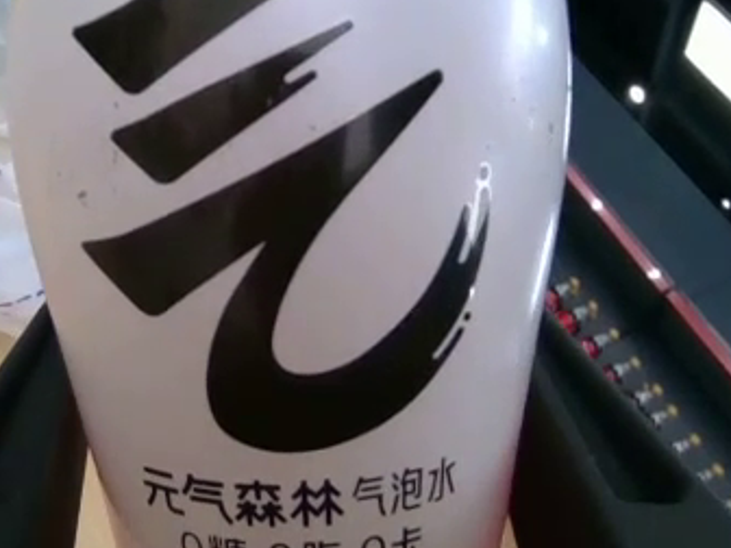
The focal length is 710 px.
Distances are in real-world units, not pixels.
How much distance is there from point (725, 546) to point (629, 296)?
224.9 centimetres

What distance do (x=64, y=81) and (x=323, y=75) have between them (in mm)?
25

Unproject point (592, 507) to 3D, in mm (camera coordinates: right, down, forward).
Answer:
(24, 25, 81)

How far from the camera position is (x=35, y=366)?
0.090 m

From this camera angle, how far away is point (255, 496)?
0.251 ft

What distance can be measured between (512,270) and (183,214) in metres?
0.034

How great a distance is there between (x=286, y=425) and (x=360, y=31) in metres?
0.039

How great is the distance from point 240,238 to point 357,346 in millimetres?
16

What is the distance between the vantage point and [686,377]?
2041 millimetres

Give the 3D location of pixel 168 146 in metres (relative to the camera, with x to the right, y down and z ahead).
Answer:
(-0.018, -0.012, 0.065)

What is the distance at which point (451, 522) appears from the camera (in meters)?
0.086

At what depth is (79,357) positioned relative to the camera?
0.078 metres

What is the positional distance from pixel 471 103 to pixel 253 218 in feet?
0.073

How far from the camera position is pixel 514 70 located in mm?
70

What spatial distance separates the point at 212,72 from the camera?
6.3cm

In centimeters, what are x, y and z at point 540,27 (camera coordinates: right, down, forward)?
(1.6, -2.3, 7.2)

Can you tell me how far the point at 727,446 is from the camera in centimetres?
194.7

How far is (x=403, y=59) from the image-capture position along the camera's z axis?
2.58 inches
